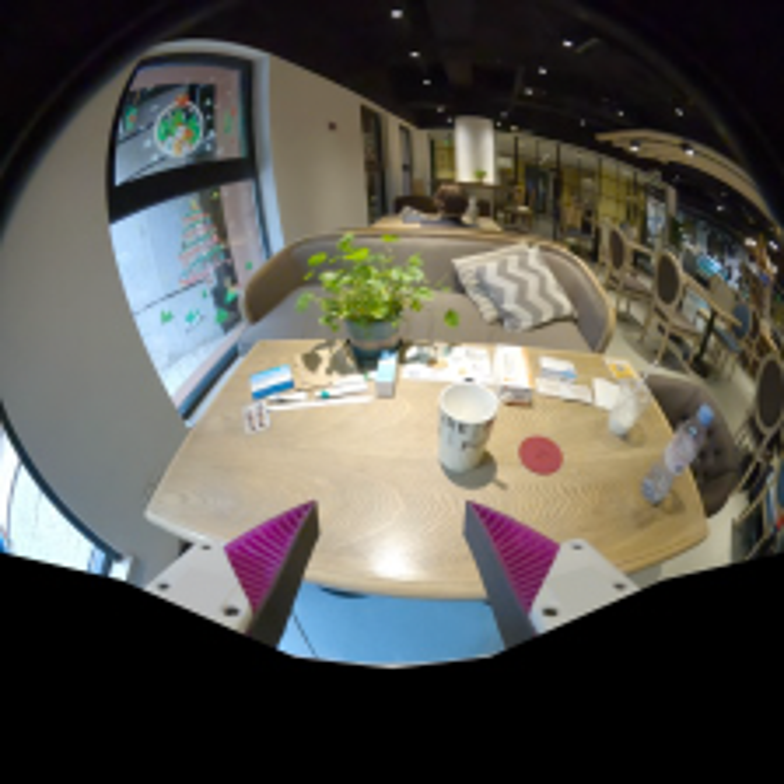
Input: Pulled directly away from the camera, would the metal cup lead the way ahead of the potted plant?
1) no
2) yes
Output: 1) no
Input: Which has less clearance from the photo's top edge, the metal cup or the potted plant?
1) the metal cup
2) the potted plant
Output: 2) the potted plant
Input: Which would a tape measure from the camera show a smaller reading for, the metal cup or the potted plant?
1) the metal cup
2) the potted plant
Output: 1) the metal cup
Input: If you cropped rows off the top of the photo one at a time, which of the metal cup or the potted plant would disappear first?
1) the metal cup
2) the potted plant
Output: 2) the potted plant
